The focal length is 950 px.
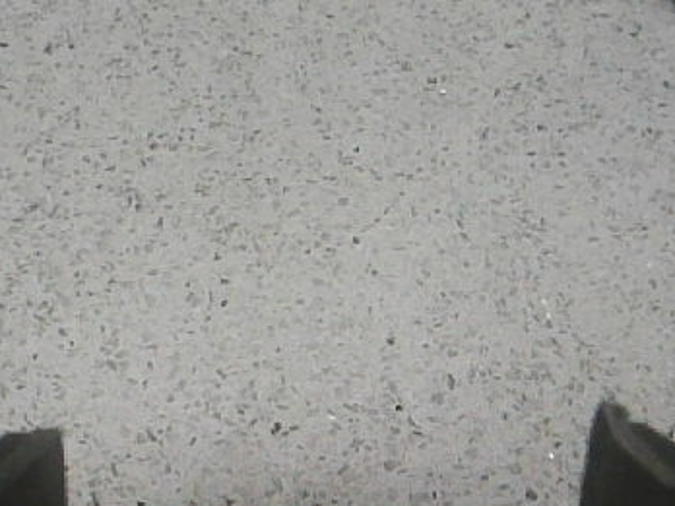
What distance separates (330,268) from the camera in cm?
27.4

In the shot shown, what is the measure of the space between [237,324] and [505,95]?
11.9 centimetres

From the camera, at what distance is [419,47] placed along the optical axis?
317 mm

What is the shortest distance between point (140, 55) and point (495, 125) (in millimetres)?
115

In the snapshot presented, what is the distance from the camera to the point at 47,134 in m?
0.286

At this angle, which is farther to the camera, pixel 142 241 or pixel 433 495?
pixel 142 241

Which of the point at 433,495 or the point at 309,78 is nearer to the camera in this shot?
the point at 433,495

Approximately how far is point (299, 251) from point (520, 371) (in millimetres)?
71

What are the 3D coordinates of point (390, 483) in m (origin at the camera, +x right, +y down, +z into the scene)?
(0.014, 0.060, 0.246)

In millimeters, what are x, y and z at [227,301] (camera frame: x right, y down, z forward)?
(-31, 14, 266)

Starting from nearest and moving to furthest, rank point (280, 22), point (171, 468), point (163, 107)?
point (171, 468), point (163, 107), point (280, 22)

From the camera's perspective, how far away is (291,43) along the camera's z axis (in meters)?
0.312

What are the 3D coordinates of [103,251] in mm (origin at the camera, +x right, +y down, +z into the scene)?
(-66, -1, 269)

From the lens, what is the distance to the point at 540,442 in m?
0.255

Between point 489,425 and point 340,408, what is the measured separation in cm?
4.1

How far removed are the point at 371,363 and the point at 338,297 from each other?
22mm

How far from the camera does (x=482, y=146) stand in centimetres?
30.0

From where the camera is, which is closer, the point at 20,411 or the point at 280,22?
the point at 20,411

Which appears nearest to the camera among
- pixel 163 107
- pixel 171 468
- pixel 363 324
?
pixel 171 468

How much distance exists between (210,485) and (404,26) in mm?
166

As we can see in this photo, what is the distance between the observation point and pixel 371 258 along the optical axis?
0.277 m

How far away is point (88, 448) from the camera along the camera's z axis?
9.52 inches

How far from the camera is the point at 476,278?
0.277 metres
